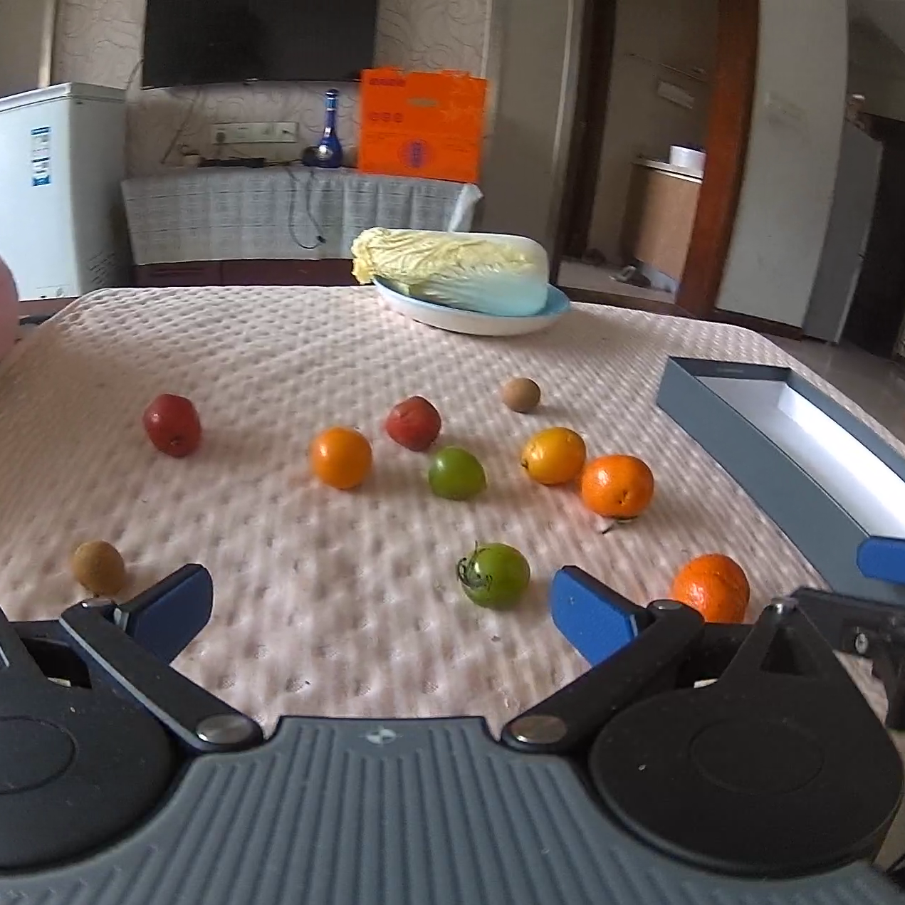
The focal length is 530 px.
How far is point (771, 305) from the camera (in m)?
2.381
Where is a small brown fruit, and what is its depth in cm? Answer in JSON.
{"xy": [98, 567], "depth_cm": 19.3}
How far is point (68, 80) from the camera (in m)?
1.542
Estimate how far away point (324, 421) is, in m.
0.331
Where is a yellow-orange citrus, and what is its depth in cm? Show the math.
Position in the image: (554, 454)
Edges: (552, 486), (555, 425)
Size in the image = √((555 − 552)² + (486 − 425)²) = 61 px
Real size ≈ 3.4 cm
Distance from the camera = focal length × real size / size in the image = 530 × 3.4 / 61 = 29.5 cm
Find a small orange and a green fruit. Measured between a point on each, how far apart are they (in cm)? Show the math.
Small orange: pixel (340, 458), depth ≈ 26.4 cm
Green fruit: pixel (458, 472), depth ≈ 26.6 cm
Offset in the image plane ≈ 5.9 cm
Depth offset = 26.6 − 26.4 = 0.2 cm
Straight-line distance = √(offset in the image plane² + depth offset²) = √(5.9² + 0.2²) = 5.9 cm
